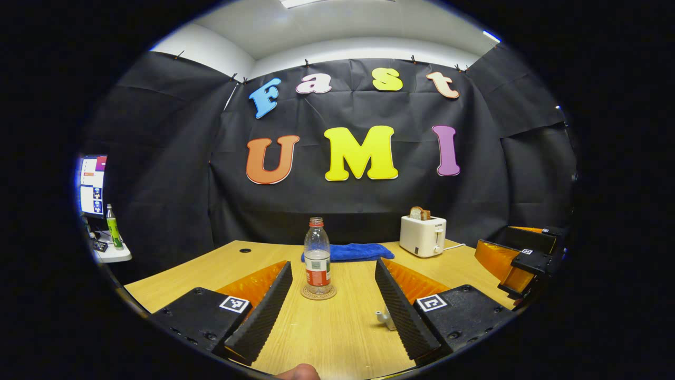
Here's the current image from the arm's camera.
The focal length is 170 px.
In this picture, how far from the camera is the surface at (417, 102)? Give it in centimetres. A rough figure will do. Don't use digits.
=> Seventy-four centimetres.
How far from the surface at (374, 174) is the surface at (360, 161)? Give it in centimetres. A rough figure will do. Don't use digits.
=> Nine centimetres.
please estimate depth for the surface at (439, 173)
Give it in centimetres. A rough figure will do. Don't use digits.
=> Seventy-two centimetres.
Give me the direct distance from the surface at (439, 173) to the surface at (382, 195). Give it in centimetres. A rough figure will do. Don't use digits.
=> Thirty-two centimetres.
